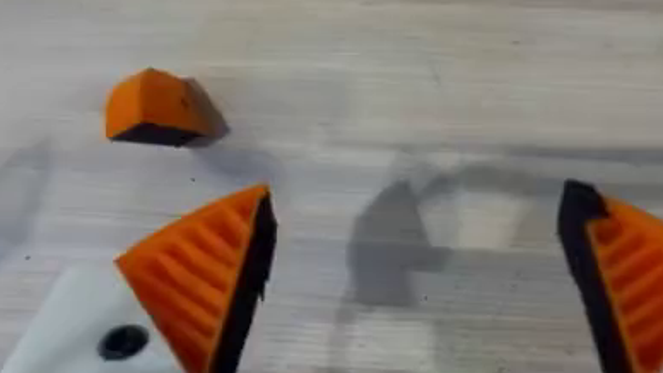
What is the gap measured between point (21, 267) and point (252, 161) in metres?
0.16

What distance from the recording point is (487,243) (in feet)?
1.19

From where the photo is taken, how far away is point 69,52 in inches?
16.09

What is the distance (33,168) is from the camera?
0.41 meters

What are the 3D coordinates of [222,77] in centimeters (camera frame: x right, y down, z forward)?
(-6.5, -6.6, 39.1)

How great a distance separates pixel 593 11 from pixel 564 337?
0.19 meters

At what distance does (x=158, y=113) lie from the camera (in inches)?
13.04

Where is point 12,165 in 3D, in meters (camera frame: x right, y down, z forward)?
(-0.197, -0.014, 0.417)

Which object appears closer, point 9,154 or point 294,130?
point 294,130

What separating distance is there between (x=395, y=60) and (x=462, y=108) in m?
0.05

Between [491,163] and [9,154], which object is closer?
[491,163]

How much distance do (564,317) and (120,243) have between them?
27.3 centimetres

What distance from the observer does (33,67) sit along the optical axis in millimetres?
413

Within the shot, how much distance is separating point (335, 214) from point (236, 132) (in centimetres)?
7.9

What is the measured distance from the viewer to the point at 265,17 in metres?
0.39

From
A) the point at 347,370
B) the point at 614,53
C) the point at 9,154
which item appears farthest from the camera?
the point at 9,154

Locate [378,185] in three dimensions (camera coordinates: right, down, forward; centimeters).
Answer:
(2.9, -0.1, 37.4)

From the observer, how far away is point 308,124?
0.38 m

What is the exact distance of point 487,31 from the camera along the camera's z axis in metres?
0.36

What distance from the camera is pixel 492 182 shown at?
362mm

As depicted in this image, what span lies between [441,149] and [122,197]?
0.20 meters

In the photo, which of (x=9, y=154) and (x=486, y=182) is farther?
(x=9, y=154)

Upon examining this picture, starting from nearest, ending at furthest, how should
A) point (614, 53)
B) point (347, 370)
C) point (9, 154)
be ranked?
point (614, 53) < point (347, 370) < point (9, 154)
